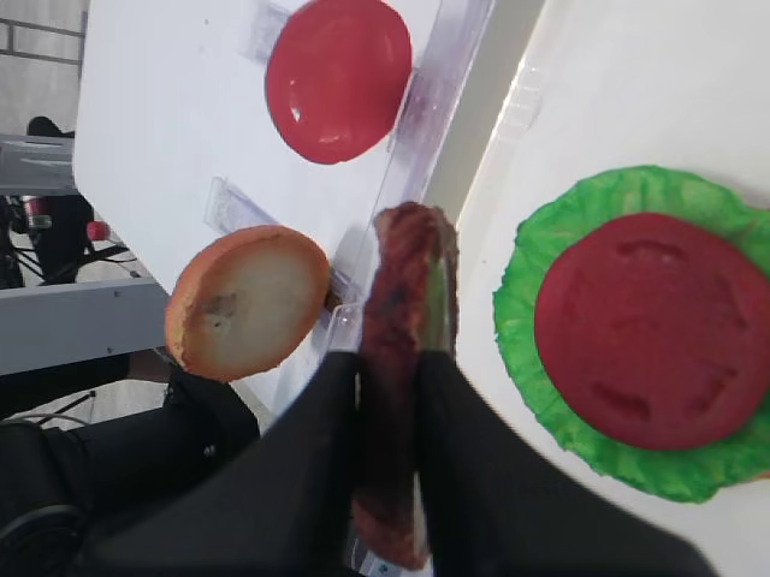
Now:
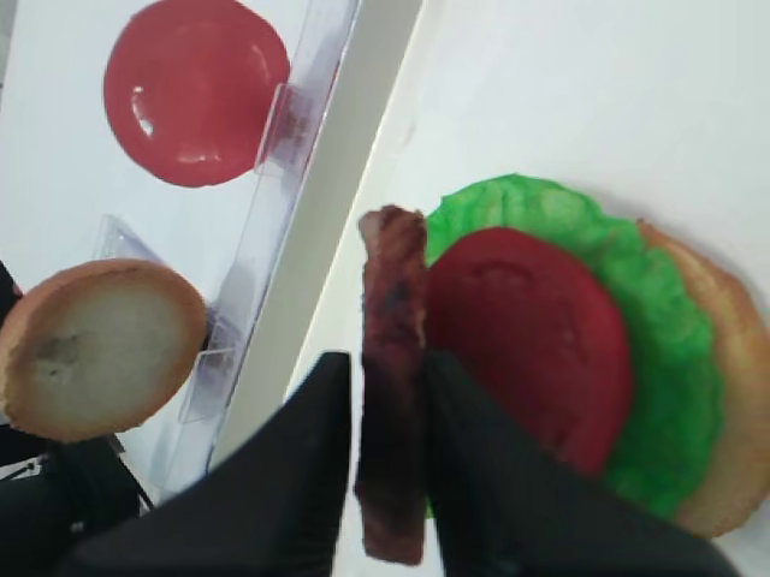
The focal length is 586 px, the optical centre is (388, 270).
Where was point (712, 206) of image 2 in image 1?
out of view
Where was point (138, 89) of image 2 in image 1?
[292, 82]
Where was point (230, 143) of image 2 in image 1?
[364, 123]
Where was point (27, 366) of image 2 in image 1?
[198, 319]
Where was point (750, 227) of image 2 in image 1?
out of view
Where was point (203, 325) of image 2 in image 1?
[327, 281]
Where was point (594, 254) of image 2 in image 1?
[735, 237]
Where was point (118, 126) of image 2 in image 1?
[275, 114]
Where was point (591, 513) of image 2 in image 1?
on the gripper
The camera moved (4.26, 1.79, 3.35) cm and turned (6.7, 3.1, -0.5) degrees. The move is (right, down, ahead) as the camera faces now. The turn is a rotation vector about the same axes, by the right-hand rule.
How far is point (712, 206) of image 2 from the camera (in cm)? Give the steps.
Same point in image 1: out of view, so can't triangulate
Estimated depth ~ 16.3 cm
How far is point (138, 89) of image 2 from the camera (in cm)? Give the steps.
Same point in image 1: (292, 82)
Lens distortion: small
With the camera's turn undone = (292, 82) rotated by (-6.7, -3.1, 0.5) degrees = (264, 153)
Disparity in x = 264 - 138 = 126 px
Pixels from centre = 264 - 388 = -124 px
Depth = (focal length * move right - pixels from centre * move ahead) / disparity = (586 * 4.26 - (-124) * 3.35) / 126 = (2496.36 - (-415.4)) / 126 = 2911.76 / 126 = 23.1 cm
